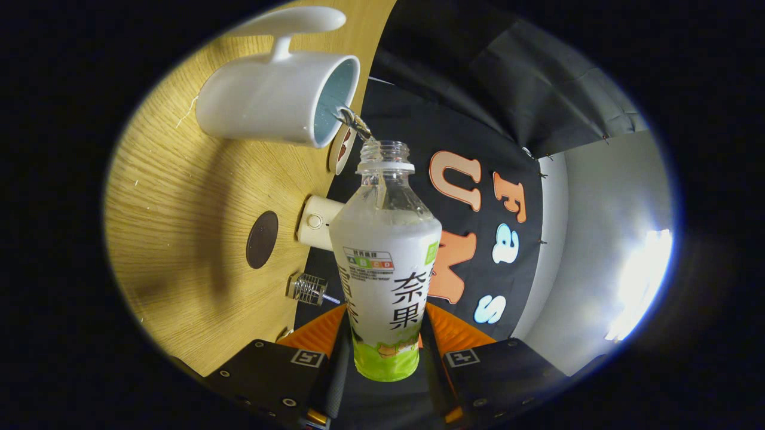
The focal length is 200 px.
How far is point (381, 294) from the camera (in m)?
0.088
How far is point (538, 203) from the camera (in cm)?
113.7
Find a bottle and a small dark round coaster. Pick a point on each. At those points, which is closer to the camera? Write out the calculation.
Bottle: at (386, 227), depth ≈ 7.9 cm
Small dark round coaster: at (261, 240), depth ≈ 25.0 cm
Comparison: 7.9 < 25.0
Closer: bottle
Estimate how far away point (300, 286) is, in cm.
44.3
